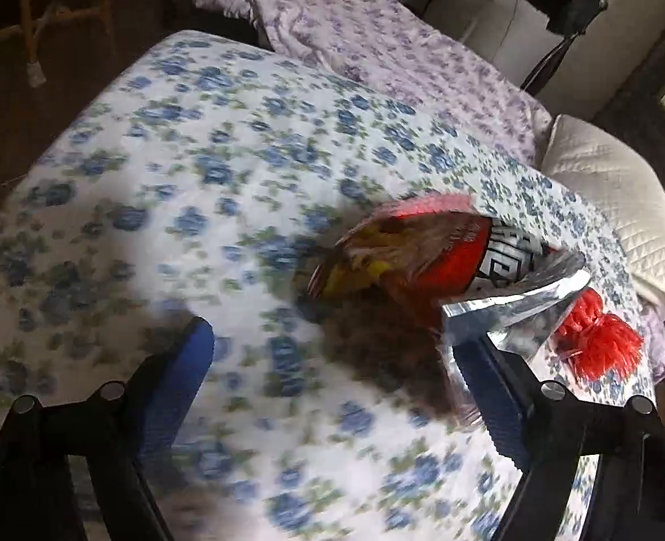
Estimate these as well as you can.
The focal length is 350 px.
Work out whether the surface at column 194, row 182 or the surface at column 180, row 50 is the more distant one. Use a full sentence. Answer: Of the two, the surface at column 194, row 182 and the surface at column 180, row 50, the farther is the surface at column 180, row 50.
Next: the surface at column 392, row 180 or the surface at column 143, row 22, which is closer to the camera? Use a full sentence. Answer: Looking at the surface at column 392, row 180 and the surface at column 143, row 22, the camera sits closer to the surface at column 392, row 180.
How far into the scene is the surface at column 330, row 9, counting from the camera? Use a full sentence. Answer: Looking through the camera, the surface at column 330, row 9 is about 79.5 cm away.
Distance of the surface at column 494, row 263 from the lens? Use a full sentence. Answer: The camera is separated from the surface at column 494, row 263 by 10.4 cm.
camera to the surface at column 426, row 468 distance pls
Use a full sentence. Answer: From where the picture was taken, the surface at column 426, row 468 is about 12.5 cm away.
How much distance lies between the surface at column 494, row 263 and the surface at column 180, row 50, point to point? Use a full sentence. Answer: The surface at column 180, row 50 lies at a distance from the surface at column 494, row 263 of about 23.9 cm.
